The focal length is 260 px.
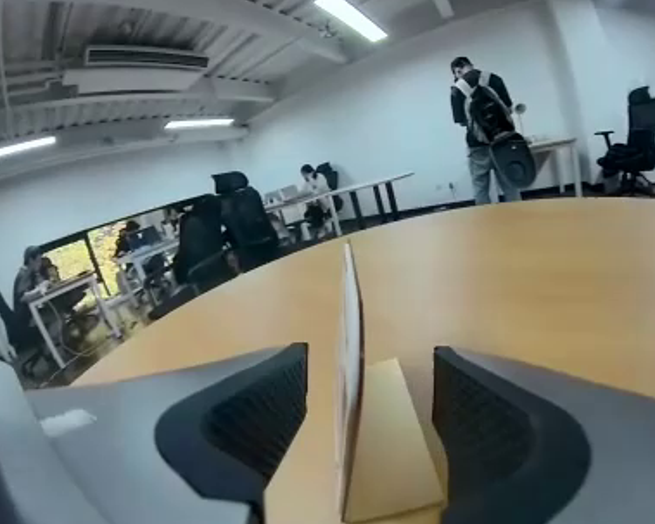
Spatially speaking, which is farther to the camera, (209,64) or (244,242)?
(209,64)

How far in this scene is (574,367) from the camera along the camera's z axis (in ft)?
0.45

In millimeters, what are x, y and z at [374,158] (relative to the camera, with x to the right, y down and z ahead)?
(734, -1683, 3979)

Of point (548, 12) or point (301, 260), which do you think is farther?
point (548, 12)

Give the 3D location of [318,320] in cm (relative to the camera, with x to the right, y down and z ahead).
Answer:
(-1.2, 7.8, 34.9)

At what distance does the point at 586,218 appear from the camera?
0.32 m

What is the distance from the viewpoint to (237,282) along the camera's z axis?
59.1cm

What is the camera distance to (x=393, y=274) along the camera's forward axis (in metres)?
0.41

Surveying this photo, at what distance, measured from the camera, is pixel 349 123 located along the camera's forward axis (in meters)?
3.95

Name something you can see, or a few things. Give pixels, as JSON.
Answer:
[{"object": "card stand", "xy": [346, 383]}]

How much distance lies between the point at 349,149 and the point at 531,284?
14.283 feet

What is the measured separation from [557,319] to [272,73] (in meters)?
5.29

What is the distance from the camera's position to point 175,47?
241.6 centimetres

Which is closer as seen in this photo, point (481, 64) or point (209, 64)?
point (481, 64)

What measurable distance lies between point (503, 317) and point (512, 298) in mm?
36

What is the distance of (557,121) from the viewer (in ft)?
7.34

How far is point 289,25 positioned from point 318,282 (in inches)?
139.92

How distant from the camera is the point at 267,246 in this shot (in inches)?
83.18
